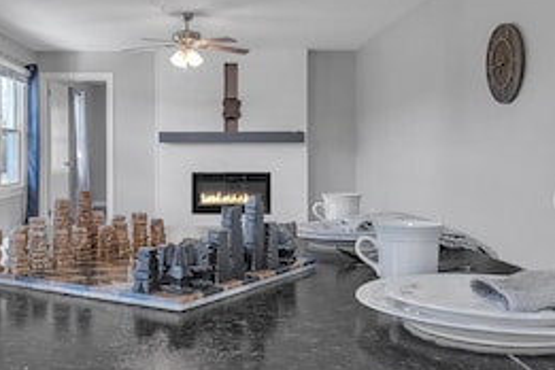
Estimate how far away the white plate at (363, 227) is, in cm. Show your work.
Edges: (298, 235), (428, 217)
Physical size ≈ 31.1 cm
Apparent size = sqrt((428 - 298)^2 + (235 - 217)^2) = 131 px
Focal length ≈ 670 px
Distance from the camera = focal length * physical size / apparent size = 670 * 31.1 / 131 = 159.1 cm
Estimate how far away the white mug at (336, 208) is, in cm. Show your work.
Edges: (311, 209), (361, 209)
Physical size ≈ 13.7 cm
Apparent size = 361 - 311 = 50 px
Distance from the camera = focal length * physical size / apparent size = 670 * 13.7 / 50 = 183.6 cm
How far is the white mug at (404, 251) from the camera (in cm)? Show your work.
Edges: (354, 247), (440, 247)
Physical size ≈ 13.4 cm
Apparent size = 440 - 354 = 86 px
Distance from the camera = focal length * physical size / apparent size = 670 * 13.4 / 86 = 104.4 cm
